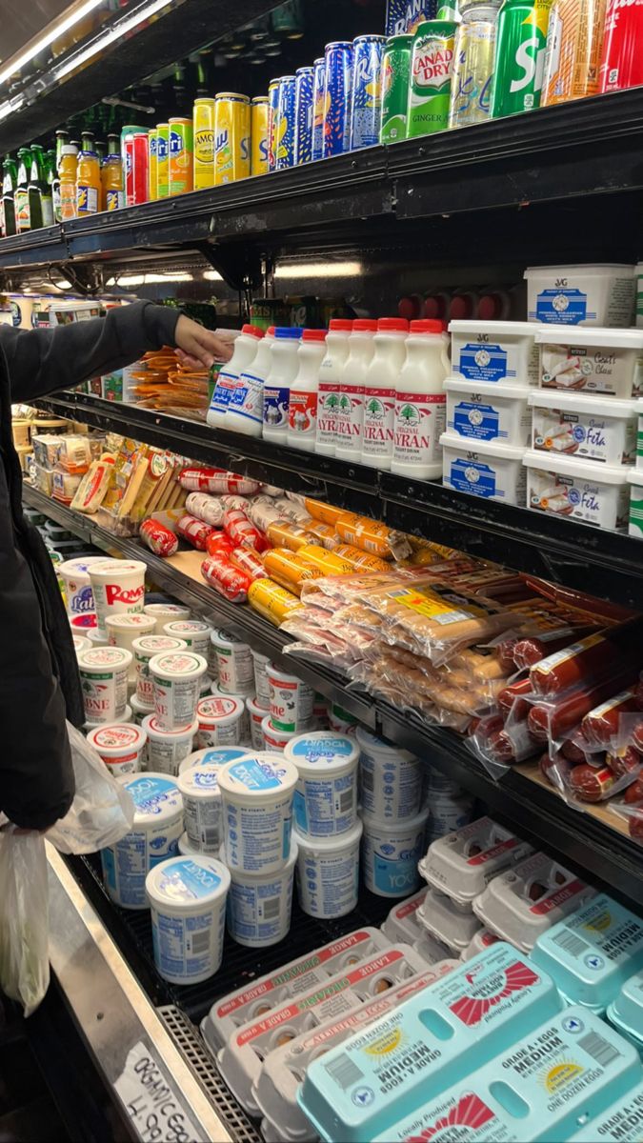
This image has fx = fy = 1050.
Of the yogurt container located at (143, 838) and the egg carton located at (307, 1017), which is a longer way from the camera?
the yogurt container
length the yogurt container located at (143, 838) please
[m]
around 0.175 meters
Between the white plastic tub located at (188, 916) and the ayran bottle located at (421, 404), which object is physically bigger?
the ayran bottle
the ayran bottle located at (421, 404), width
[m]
around 0.056 meters
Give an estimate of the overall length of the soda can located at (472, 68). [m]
around 0.120 meters
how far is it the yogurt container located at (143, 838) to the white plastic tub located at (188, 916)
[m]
around 0.154 meters
